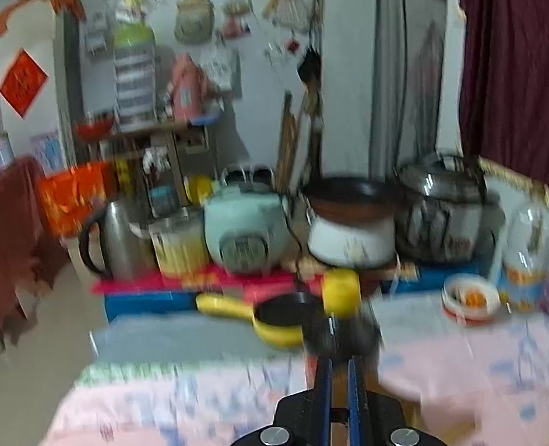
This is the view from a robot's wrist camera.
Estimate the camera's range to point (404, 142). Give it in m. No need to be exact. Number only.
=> 2.1
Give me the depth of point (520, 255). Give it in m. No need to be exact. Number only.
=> 0.6
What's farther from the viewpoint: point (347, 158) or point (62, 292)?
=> point (347, 158)
